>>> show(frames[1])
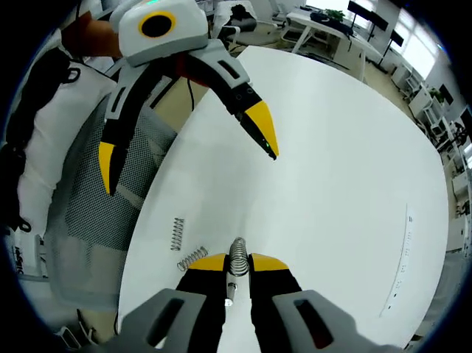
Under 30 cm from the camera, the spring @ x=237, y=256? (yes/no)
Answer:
Yes
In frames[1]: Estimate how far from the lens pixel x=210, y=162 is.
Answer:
26.5 cm
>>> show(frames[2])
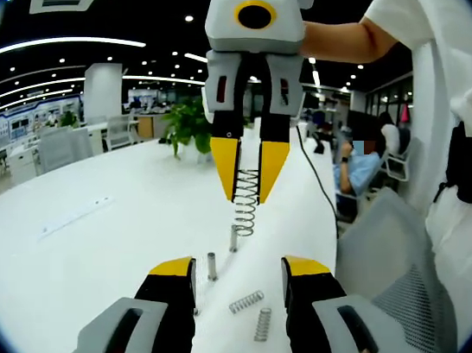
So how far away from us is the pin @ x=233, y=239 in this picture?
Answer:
32.3 cm
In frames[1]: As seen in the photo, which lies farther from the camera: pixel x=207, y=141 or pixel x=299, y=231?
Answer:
Pixel x=207, y=141
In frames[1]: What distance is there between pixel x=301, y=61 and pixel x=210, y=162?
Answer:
47.3 cm
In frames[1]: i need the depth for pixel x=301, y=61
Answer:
37.9 cm
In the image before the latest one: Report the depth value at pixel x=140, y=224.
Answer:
23.3 cm
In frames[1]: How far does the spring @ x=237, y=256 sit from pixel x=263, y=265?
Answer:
3.2 cm
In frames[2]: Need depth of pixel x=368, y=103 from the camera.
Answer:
448.2 cm
